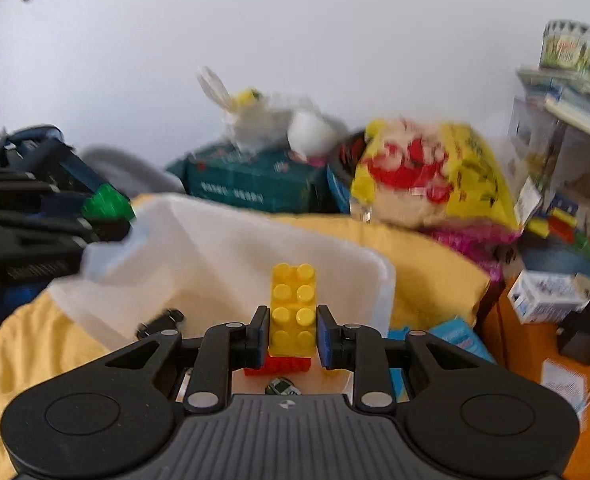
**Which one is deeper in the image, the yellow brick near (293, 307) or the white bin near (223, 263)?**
the white bin

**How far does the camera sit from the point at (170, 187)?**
34.6 inches

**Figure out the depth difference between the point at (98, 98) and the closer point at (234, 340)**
25.6 inches

